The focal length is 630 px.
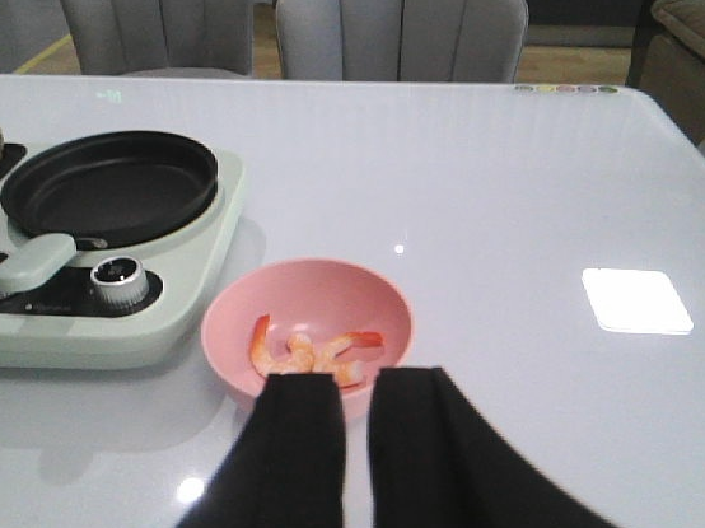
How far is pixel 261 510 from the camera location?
2.79 inches

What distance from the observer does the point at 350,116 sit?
77.7 centimetres

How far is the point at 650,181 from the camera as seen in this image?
0.653m

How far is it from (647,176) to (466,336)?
0.328 m

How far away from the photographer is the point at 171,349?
0.407 m

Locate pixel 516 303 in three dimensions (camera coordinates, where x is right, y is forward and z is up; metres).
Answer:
(0.129, 0.499, -0.031)

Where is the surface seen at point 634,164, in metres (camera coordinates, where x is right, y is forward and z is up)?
(0.303, 0.680, 0.107)

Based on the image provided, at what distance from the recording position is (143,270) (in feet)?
1.331

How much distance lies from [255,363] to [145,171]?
23.0 centimetres

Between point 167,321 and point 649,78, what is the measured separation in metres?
1.516

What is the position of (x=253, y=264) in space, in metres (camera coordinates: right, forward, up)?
(-0.084, 0.534, 0.000)

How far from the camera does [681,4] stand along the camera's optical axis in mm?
1474

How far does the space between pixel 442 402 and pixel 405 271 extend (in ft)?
1.428

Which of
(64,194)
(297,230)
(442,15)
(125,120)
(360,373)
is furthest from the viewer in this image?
(442,15)

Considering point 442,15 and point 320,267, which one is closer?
point 320,267

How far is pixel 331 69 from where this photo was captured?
4.178ft

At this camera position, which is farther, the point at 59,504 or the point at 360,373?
the point at 360,373

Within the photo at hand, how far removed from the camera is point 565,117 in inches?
30.47

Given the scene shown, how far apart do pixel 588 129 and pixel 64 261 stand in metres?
0.603

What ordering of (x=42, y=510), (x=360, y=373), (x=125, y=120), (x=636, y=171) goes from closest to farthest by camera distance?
(x=42, y=510)
(x=360, y=373)
(x=636, y=171)
(x=125, y=120)

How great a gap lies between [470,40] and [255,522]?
1246 mm

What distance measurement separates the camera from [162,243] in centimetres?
45.6

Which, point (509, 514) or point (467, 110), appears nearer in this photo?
point (509, 514)
